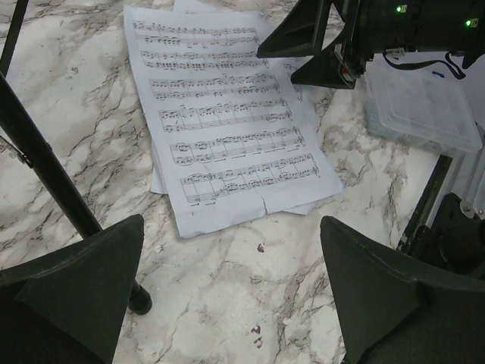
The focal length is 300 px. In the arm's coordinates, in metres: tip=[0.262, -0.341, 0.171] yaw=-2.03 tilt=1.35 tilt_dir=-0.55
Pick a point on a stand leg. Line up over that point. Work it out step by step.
Stand leg: at (17, 124)
Spot straight below the gripper: (179, 273)
Gap right in the image ≈ -0.105 m
Gap up in the image ≈ 0.039 m
Image right, in the arm's axes = (cos(yaw), sin(yaw)) = (cos(-2.03), sin(-2.03)) = (-0.443, -0.896)
Image up, in the arm's axes = (-sin(yaw), cos(yaw)) = (0.896, -0.443)
Move = gap right · image right + gap up · image up = -0.105 · (-0.443, -0.896) + 0.039 · (0.896, -0.443) = (0.081, 0.077) m
Target = tip + move = (0.262, -0.341) + (0.081, 0.077) = (0.343, -0.264) m
Distance to move = √(0.081² + 0.077²) = 0.112 m
Lined up before the move (within 0.02 m)? 0.112 ≥ 0.02, so no
